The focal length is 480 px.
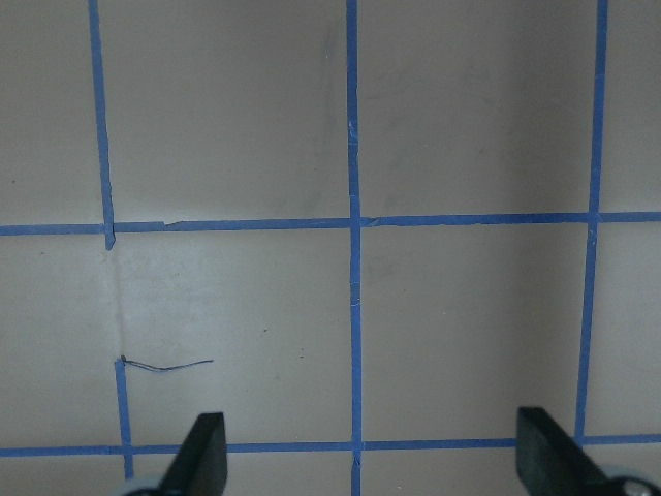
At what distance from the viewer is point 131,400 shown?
506mm

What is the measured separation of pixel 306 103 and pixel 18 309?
1.184 ft

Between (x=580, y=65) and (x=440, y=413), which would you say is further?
(x=440, y=413)

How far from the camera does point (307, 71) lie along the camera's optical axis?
0.459m

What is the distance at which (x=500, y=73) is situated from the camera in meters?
0.460

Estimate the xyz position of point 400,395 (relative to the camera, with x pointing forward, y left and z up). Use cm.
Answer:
(50.6, -7.1, -15.5)

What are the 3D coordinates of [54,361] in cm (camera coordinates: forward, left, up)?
(49.9, 29.0, -11.8)

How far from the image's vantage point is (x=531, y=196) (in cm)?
47.7

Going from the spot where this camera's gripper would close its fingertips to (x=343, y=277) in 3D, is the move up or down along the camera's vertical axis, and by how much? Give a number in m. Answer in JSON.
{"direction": "up", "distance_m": 0.028}

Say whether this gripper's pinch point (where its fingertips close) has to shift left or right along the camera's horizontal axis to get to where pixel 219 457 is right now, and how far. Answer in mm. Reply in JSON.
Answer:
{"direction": "left", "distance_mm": 44}

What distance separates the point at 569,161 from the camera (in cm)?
47.2

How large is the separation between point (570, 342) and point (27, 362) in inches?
22.29

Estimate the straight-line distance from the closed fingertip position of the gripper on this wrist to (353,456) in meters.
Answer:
0.392

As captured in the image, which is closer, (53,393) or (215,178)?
(215,178)

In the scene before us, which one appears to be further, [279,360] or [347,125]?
[279,360]

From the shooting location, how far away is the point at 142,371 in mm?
501

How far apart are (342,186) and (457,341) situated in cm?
19.9

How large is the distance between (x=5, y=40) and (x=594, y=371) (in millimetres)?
673

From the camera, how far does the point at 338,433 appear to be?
51.2 cm

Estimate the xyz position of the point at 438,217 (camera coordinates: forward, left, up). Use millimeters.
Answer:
(480, -106, 31)

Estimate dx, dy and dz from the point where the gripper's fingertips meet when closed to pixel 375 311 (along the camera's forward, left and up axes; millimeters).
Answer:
(333, -32, -8)

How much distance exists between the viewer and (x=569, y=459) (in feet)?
0.376

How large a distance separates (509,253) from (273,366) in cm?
26.8

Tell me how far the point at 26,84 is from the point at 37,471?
1.328ft

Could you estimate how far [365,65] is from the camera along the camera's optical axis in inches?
18.05
